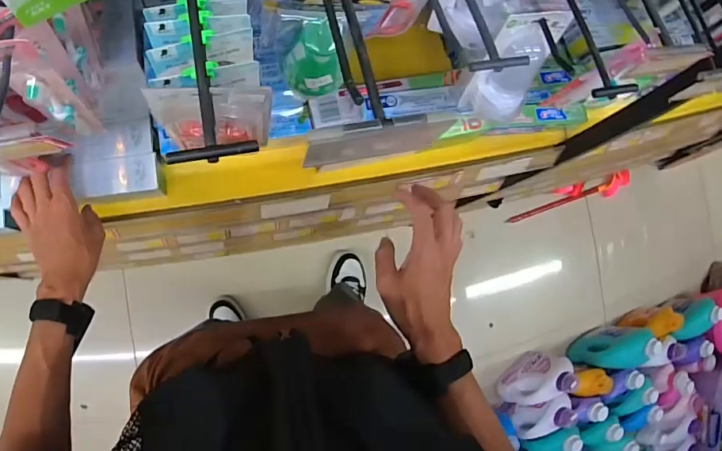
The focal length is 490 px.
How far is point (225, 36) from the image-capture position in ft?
0.941

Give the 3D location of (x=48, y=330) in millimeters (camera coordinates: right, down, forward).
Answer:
(-285, 112, 386)

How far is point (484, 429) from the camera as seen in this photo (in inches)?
17.08

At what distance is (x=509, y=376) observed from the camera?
1.410m

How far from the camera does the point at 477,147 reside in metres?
0.657

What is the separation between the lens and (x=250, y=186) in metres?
0.603

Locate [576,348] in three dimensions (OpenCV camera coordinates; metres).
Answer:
(0.724, 0.415, 1.463)

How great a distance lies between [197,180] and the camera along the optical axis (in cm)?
58.0

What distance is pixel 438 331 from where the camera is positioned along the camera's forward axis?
18.43 inches

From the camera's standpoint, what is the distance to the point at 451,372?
1.480 feet

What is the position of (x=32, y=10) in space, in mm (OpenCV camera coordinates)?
(-151, -100, 174)

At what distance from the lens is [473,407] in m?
0.442
